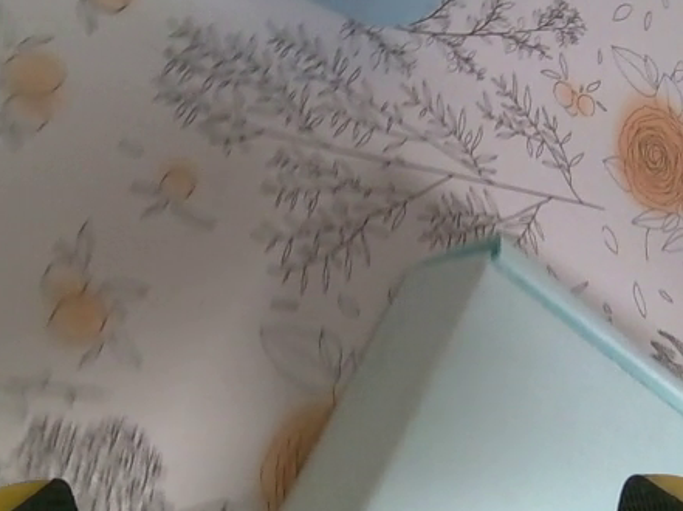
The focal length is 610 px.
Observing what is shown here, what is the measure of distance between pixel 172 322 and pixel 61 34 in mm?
78

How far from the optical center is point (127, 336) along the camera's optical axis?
0.486 feet

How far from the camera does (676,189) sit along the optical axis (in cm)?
23.5

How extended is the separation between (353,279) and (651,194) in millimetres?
129

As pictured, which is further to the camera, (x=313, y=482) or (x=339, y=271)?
(x=339, y=271)

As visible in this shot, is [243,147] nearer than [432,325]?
No

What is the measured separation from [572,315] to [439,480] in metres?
0.054

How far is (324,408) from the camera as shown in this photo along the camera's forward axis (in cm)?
16.5

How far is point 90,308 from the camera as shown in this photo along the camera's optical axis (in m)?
0.146

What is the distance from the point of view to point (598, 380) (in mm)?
150

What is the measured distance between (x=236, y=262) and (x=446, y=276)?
5.6 centimetres

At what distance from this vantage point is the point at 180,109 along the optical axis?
0.534ft

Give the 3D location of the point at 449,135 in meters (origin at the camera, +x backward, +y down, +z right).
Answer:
(-0.196, -0.038, 0.035)

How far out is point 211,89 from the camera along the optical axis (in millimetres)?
167

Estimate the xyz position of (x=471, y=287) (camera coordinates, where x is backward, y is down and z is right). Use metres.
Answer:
(-0.142, 0.008, 0.030)

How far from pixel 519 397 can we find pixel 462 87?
107 mm

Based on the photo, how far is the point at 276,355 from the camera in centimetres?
16.2

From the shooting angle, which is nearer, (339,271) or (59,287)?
(59,287)

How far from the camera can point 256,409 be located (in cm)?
15.8

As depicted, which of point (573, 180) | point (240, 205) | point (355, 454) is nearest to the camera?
point (355, 454)

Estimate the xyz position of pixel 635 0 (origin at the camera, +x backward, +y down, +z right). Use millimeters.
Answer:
(-242, -100, 116)

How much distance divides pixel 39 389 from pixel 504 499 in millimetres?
110

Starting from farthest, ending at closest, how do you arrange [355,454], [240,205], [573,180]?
1. [573,180]
2. [240,205]
3. [355,454]
